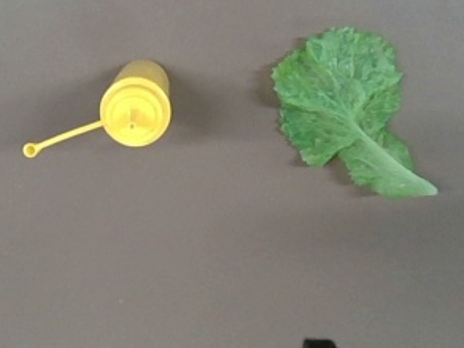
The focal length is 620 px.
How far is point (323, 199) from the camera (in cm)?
57.2
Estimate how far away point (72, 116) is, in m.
0.558
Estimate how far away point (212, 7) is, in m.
0.538
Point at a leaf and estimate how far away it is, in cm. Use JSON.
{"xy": [339, 83], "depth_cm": 53.2}
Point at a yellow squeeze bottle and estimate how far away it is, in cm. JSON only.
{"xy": [137, 99], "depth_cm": 40.2}
